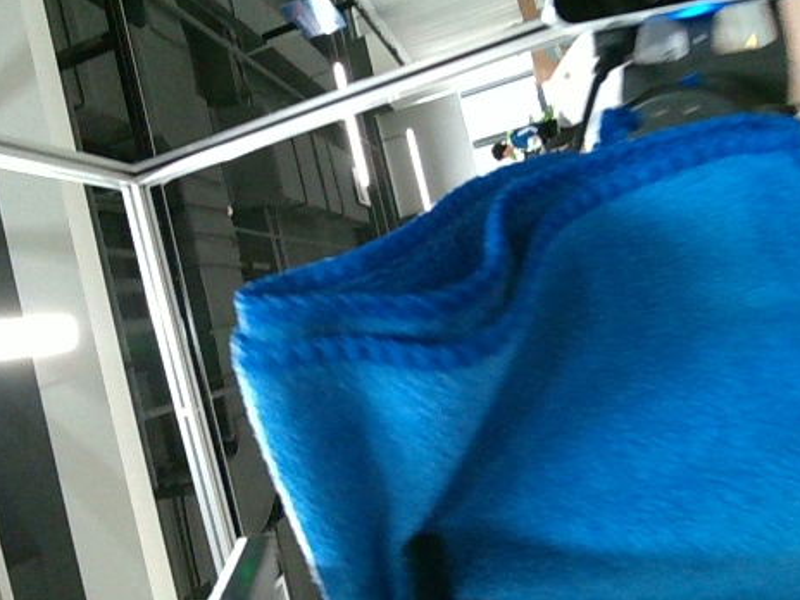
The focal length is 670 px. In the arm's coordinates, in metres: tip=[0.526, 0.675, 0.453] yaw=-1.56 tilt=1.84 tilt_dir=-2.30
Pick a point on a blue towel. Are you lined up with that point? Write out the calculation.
Blue towel: at (633, 371)
Spot straight below the gripper: (782, 518)
Offset right in the image: about -0.024 m
Offset up in the image: about -0.027 m (as if seen from straight overhead; perspective puts the point's pixel above the landing spot)
Image right, in the arm's axes = (cos(yaw), sin(yaw)) = (cos(-1.56), sin(-1.56)) = (0.011, -1.000)
Image up, in the arm's axes = (-sin(yaw), cos(yaw)) = (1.000, 0.011)
Move = offset right * image right + offset up * image up = -0.024 * (0.011, -1.000) + (-0.027) * (1.000, 0.011) = (-0.027, 0.024) m
Target = tip + move = (0.526, 0.675) + (-0.027, 0.024) = (0.499, 0.699) m
Distance to move = sqrt((-0.027)^2 + 0.024^2) = 0.036 m
Lined up (within 0.02 m)? 0.036 >= 0.02, so no
